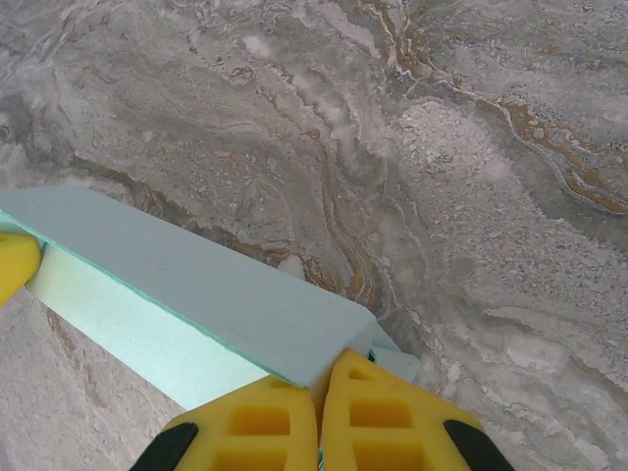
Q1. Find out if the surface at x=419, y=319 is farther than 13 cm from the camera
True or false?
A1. true

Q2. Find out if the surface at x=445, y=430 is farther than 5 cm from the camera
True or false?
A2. true

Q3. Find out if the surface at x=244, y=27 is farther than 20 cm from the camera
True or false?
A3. true

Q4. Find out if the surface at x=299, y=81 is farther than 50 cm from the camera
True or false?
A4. false

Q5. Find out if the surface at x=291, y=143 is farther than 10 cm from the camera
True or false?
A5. true

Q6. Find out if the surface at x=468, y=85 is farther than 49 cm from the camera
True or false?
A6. false

